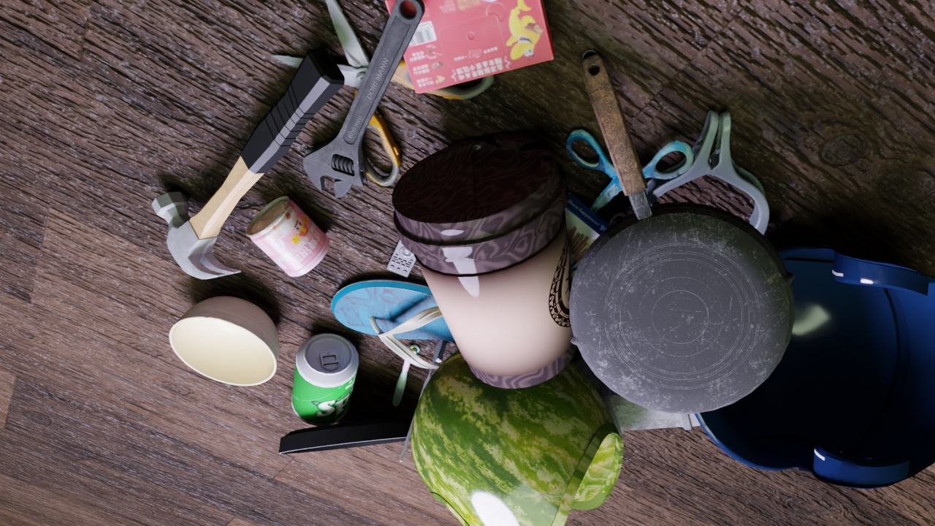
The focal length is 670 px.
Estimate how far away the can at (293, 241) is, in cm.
80.0
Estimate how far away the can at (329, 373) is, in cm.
98.6
